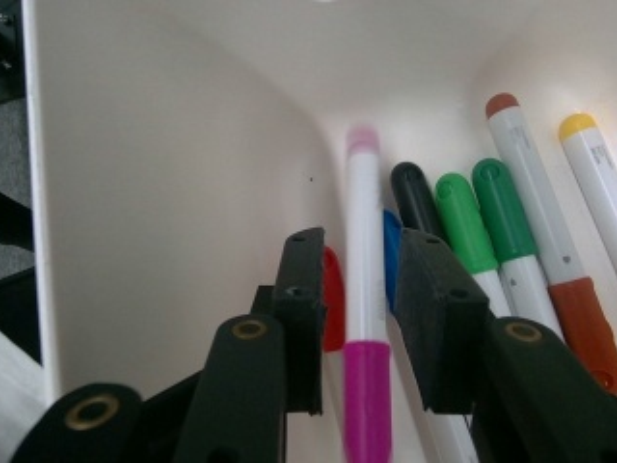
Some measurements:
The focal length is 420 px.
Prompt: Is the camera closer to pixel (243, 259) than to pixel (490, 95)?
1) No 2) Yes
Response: 2)

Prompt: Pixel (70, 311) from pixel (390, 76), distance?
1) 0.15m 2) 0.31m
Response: 1)

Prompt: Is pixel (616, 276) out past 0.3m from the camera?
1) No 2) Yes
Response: 1)

